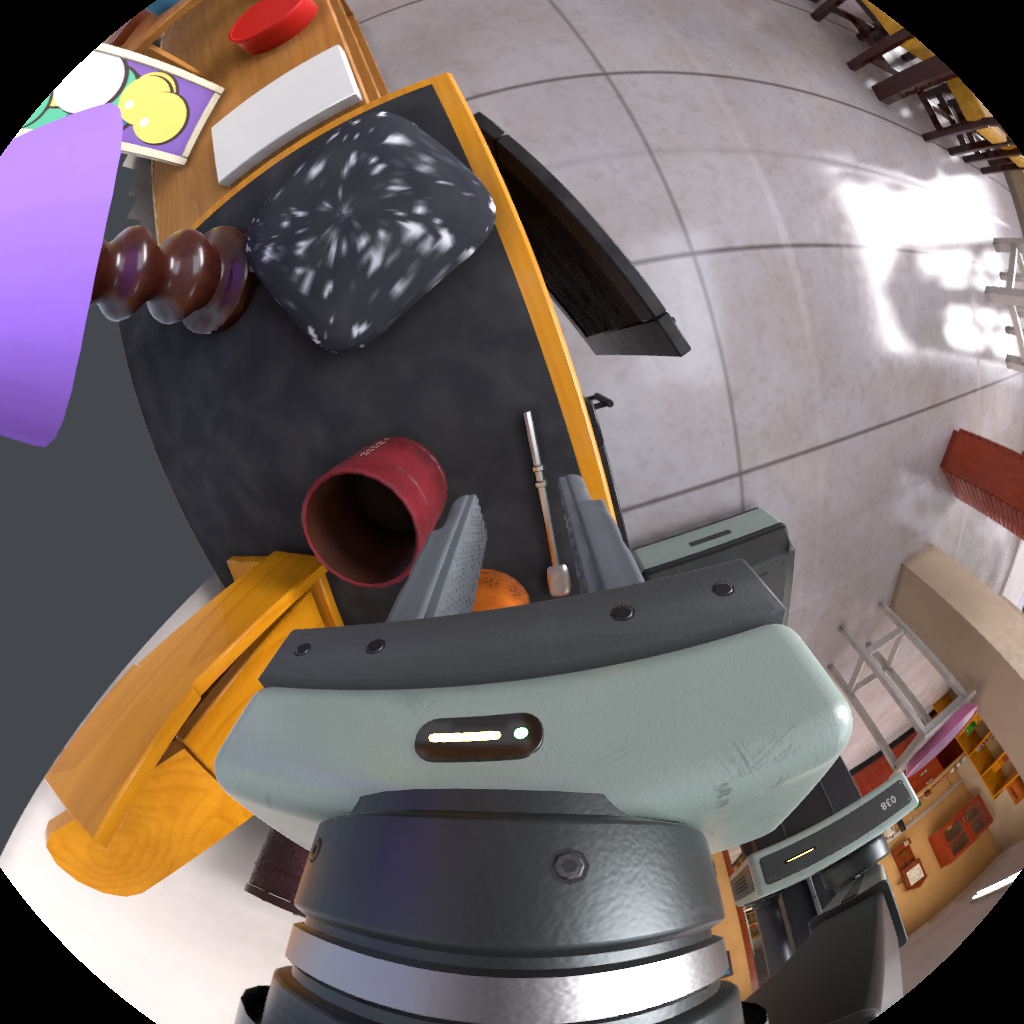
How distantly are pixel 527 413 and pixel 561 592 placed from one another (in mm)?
185

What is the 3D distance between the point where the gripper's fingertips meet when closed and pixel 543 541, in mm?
191

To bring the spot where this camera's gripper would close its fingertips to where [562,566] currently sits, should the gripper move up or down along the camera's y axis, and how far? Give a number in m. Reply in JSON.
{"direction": "down", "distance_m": 0.057}

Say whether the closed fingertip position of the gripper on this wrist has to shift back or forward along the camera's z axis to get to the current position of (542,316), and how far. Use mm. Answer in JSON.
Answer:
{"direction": "forward", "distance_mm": 102}

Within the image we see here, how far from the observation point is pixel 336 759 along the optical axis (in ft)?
0.148

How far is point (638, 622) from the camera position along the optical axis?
0.063 metres

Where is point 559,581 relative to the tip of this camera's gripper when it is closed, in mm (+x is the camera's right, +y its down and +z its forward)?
(44, 73, 190)

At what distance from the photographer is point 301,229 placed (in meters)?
0.213

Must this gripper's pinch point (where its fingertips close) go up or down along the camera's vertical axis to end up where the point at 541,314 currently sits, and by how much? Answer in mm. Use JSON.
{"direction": "up", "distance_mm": 165}

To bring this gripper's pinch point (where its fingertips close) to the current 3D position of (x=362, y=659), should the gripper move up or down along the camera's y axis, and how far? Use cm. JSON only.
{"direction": "down", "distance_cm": 3.2}

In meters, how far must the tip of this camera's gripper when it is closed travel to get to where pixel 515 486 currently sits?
0.166

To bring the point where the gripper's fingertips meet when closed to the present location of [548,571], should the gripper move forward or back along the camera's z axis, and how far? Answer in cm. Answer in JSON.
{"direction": "forward", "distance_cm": 18.9}

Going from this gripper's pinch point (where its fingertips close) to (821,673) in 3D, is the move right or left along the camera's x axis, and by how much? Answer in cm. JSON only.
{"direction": "right", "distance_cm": 4.1}

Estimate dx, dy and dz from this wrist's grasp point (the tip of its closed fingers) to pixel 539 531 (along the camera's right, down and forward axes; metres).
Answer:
(0.022, 0.021, 0.182)

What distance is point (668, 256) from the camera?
80.4cm

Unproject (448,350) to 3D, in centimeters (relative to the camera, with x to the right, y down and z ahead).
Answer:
(-5.5, -14.0, 30.2)

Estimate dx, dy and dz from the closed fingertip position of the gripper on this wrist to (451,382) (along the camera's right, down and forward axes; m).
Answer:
(-0.058, -0.111, 0.127)

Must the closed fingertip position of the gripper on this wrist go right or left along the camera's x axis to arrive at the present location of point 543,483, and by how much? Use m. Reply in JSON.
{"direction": "right", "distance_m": 0.024}
